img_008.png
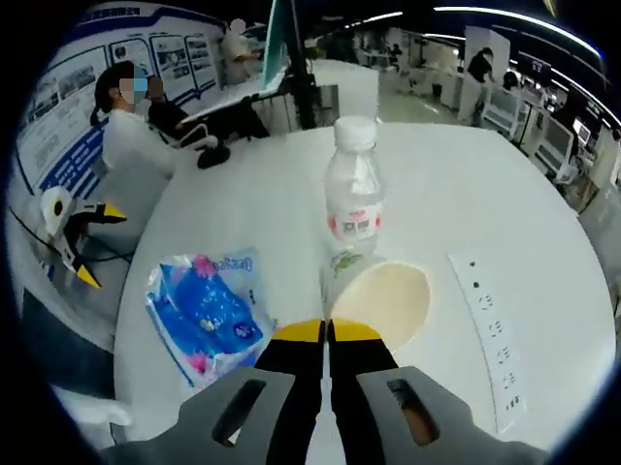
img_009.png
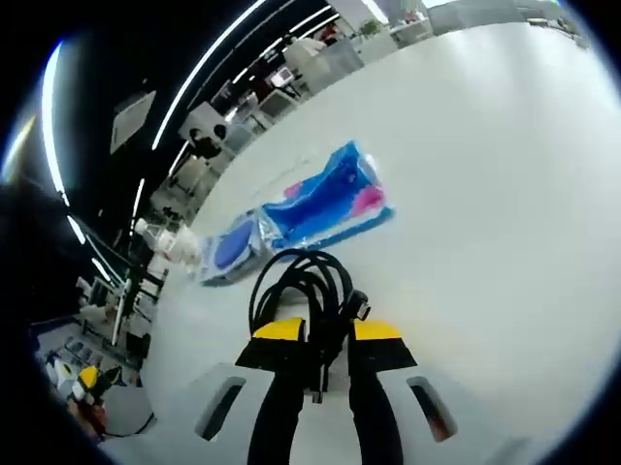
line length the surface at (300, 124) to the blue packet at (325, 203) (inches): 17.6
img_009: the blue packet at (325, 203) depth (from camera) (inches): 8.4
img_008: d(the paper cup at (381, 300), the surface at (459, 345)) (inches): 6.8
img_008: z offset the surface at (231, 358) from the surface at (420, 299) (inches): 1.2
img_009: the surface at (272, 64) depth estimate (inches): 94.2
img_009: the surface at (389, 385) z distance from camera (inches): 1.9
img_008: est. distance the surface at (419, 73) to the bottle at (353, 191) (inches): 184.0
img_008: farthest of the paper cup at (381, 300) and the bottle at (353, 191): bottle
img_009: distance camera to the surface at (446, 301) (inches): 3.9
